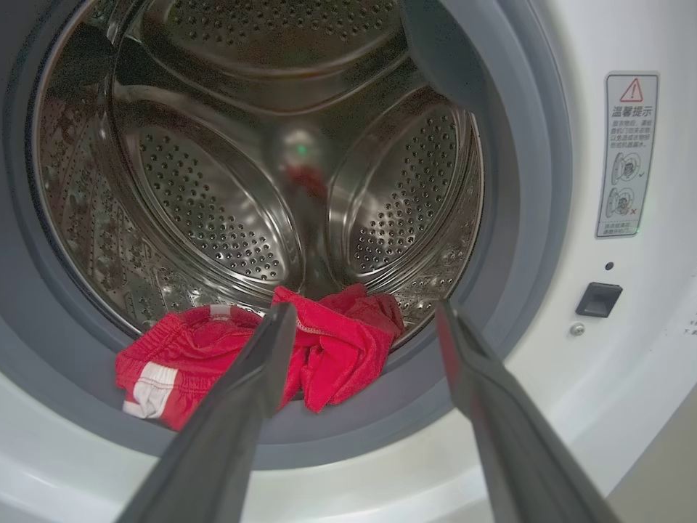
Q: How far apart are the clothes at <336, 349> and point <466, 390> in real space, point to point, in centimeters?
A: 20.8 cm.
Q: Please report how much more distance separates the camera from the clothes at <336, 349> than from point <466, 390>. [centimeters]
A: 20.1 cm.
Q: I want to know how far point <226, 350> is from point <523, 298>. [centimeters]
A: 22.1 cm.
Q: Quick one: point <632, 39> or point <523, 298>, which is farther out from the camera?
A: Point <523, 298>.
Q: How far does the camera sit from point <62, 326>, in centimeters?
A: 22.1 cm.
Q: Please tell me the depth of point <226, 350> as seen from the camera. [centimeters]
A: 28.7 cm.
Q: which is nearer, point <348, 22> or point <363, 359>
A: Point <363, 359>.
